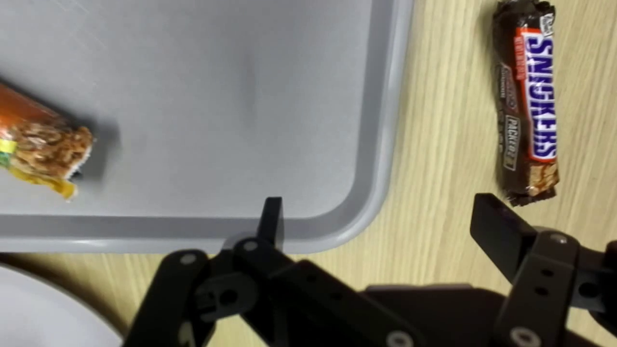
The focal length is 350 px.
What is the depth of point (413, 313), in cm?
8.9
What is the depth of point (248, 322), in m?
0.115
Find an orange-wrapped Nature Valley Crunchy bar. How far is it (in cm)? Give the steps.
Position in the image: (46, 147)
Opposite edges: (17, 177), (52, 111)
Size in pixels = √((52 - 17)² + (177 - 111)²) = 75 px
Real size ≈ 4.3 cm
Distance from the camera = focal length × real size / size in pixels = 350 × 4.3 / 75 = 20.1 cm
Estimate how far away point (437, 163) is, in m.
0.246
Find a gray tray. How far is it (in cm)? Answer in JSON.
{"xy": [232, 93], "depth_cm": 22.0}
